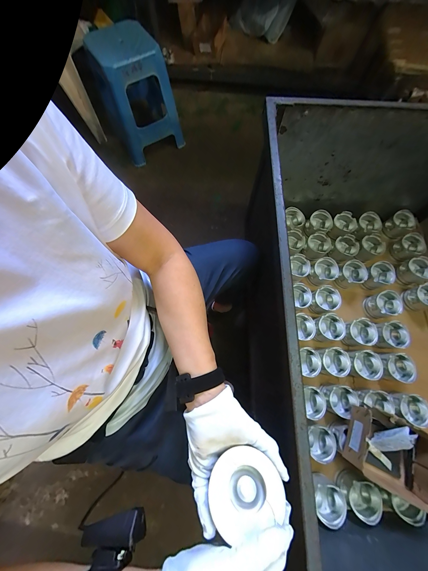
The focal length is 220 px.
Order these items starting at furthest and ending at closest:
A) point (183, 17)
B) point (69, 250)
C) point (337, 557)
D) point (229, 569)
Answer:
1. point (183, 17)
2. point (337, 557)
3. point (229, 569)
4. point (69, 250)

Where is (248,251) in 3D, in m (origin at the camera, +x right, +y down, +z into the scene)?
(0.092, -0.090, 0.583)

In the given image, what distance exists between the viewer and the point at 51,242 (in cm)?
17.9

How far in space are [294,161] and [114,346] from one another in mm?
746

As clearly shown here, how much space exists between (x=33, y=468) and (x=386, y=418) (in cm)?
129.9

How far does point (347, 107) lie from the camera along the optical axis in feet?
1.814

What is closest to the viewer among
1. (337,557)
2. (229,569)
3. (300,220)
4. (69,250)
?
(69,250)

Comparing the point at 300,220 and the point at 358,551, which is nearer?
the point at 358,551

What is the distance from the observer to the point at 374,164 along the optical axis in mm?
734

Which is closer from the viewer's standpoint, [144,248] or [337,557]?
[144,248]

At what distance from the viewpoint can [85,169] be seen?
20.7 cm

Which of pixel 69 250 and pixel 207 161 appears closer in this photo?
pixel 69 250

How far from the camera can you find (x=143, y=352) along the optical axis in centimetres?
32.5

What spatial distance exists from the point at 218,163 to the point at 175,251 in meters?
1.507

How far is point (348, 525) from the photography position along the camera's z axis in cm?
59.6

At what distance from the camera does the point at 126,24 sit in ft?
3.300

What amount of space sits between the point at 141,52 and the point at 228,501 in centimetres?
152.0

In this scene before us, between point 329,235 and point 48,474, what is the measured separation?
150.4 cm

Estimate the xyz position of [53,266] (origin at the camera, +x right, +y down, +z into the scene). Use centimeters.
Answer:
(-13.5, -1.6, 18.2)

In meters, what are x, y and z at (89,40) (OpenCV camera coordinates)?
(-0.556, -1.095, 0.969)

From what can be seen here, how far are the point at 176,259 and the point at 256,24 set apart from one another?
1.859m

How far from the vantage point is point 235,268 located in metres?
0.577

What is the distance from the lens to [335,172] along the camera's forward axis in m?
0.734
